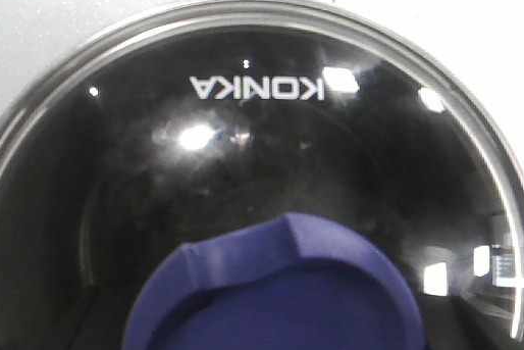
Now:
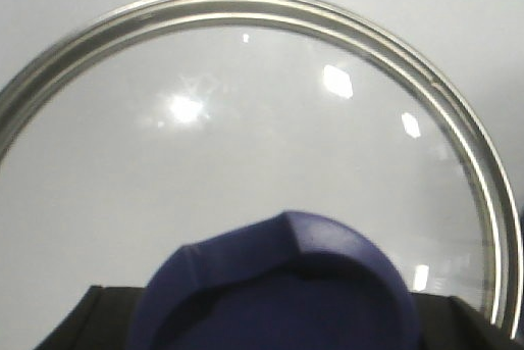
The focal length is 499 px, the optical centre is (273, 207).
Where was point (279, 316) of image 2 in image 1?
moved
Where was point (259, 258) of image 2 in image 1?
moved
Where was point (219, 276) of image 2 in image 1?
moved
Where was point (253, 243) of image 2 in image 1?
moved
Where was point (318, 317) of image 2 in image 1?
moved
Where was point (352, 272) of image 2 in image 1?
on the gripper
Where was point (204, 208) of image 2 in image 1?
out of view
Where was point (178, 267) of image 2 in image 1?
on the gripper
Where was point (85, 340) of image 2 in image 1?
on the gripper
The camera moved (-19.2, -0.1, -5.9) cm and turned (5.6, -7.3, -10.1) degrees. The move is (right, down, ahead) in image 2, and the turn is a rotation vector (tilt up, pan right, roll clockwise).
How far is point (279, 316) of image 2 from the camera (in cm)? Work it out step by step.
Match in image 1: it moved, so can't triangulate
Depth ~ 8.8 cm
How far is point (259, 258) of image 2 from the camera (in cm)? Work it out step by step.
Match in image 1: it moved, so can't triangulate
Depth ~ 8.2 cm
